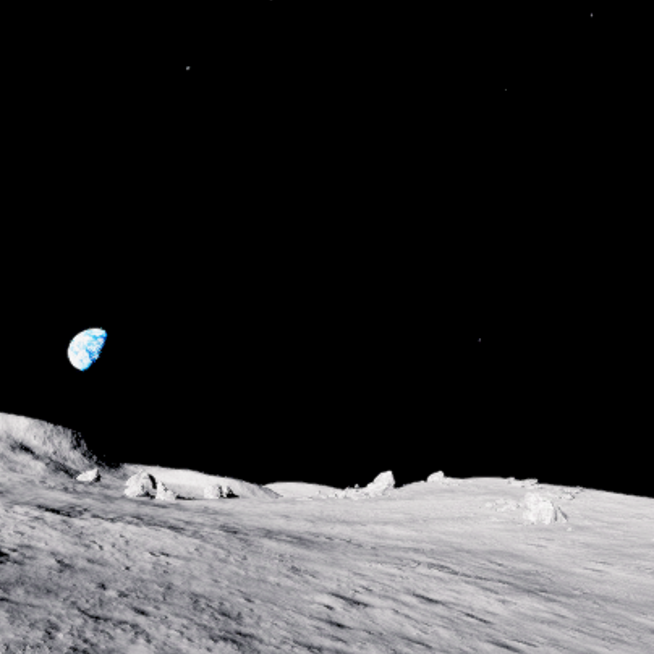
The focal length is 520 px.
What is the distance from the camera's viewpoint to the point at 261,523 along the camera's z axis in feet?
125

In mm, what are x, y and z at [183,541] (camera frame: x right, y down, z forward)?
(-6332, 9589, 21634)

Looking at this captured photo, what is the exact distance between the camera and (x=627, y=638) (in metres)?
14.3

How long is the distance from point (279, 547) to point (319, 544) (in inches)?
155

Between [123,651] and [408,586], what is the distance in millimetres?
12363

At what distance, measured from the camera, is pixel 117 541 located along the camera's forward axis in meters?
19.0

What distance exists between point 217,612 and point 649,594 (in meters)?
19.2

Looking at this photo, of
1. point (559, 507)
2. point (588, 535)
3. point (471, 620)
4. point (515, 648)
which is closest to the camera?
point (515, 648)

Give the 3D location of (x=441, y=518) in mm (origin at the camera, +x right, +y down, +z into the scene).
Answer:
(9849, 17200, 44840)

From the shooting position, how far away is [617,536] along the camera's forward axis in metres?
37.4

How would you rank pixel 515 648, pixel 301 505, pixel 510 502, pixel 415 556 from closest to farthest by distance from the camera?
pixel 515 648, pixel 415 556, pixel 510 502, pixel 301 505

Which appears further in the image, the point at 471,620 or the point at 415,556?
the point at 415,556

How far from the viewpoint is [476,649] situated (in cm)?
1123

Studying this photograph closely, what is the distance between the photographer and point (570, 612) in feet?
54.9

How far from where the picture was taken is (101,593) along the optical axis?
11.1 m

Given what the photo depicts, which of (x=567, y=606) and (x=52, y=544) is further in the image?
(x=567, y=606)

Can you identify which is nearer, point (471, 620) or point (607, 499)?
point (471, 620)

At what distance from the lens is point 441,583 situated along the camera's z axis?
19.2 m

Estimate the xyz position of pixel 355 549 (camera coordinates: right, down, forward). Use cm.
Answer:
(142, 1194, 2652)

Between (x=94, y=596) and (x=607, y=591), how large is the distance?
20.2m

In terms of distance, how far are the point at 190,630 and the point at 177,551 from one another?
10.2m

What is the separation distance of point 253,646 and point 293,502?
52508 mm

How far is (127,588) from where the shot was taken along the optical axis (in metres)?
12.0
